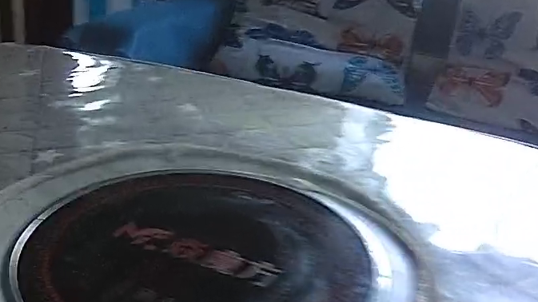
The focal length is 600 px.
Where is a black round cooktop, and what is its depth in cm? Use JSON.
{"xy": [190, 269], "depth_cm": 35.4}
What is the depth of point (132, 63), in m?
0.75
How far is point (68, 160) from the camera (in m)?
0.48
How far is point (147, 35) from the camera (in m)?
1.62
